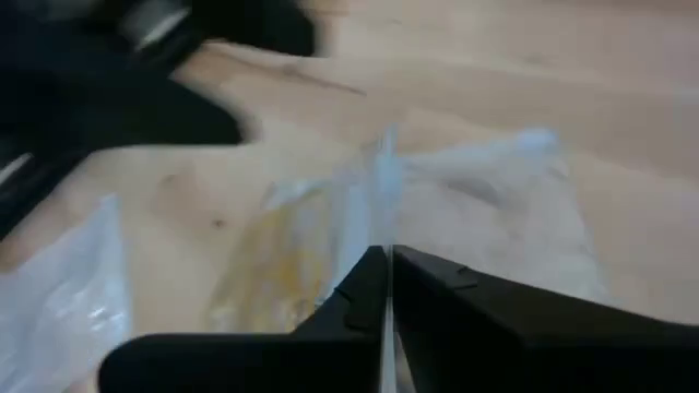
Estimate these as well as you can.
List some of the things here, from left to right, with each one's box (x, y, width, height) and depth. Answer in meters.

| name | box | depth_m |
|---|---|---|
| clear plastic bag | [0, 196, 131, 197] | 0.269 |
| clear plastic bag | [209, 132, 192, 200] | 0.210 |
| clear plastic bag | [396, 130, 212, 172] | 0.169 |

